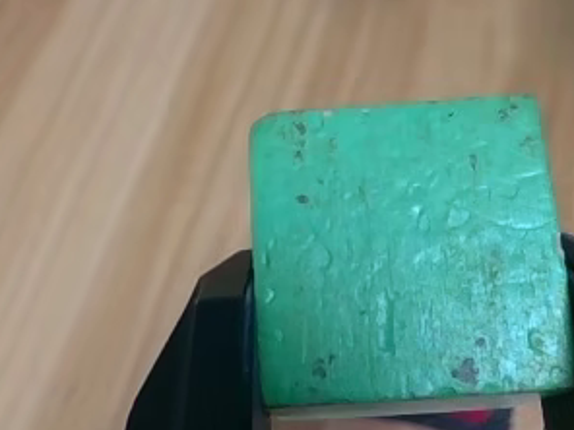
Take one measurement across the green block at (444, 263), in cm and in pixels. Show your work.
Real size ≈ 4.1 cm
Opposite edges: (253, 277), (563, 255)
Size in the image = √((563 - 253)² + (277 - 255)²) = 311 px
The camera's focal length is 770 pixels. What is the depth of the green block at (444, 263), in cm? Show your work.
Distance = focal length · real size / size in the image = 770 · 4.1 / 311 = 10.2 cm
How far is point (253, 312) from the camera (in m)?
0.10
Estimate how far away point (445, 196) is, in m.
0.10
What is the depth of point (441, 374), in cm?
9.8
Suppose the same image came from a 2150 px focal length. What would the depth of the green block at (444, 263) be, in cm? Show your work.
Distance = focal length · real size / size in the image = 2150 · 4.1 / 311 = 28.3 cm
